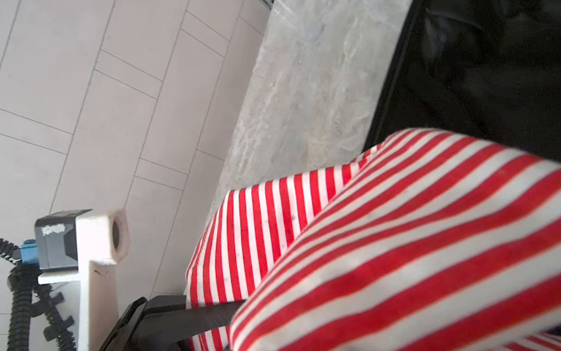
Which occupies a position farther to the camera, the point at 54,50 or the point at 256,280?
the point at 54,50

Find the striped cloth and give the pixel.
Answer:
[434,250]

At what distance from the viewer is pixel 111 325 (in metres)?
0.19

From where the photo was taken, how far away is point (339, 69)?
22.04 inches

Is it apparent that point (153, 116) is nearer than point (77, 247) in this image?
No

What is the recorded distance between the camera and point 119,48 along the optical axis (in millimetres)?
591

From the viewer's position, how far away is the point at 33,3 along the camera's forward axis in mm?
485

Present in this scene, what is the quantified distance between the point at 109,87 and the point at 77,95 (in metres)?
0.06

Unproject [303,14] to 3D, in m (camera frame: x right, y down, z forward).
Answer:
(0.040, -0.304, 0.663)

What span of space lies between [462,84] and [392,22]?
0.19 metres

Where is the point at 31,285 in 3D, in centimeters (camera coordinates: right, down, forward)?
(-15.8, 6.5, 17.5)

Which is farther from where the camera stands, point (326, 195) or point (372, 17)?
point (372, 17)

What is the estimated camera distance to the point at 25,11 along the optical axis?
1.571 ft

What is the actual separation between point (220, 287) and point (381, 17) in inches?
19.28

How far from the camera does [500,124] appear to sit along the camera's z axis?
14.30 inches

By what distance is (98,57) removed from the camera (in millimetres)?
566

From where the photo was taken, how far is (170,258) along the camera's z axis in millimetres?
734

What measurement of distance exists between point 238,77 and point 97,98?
1.105 feet

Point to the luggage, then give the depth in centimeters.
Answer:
(555,32), 35.3 centimeters
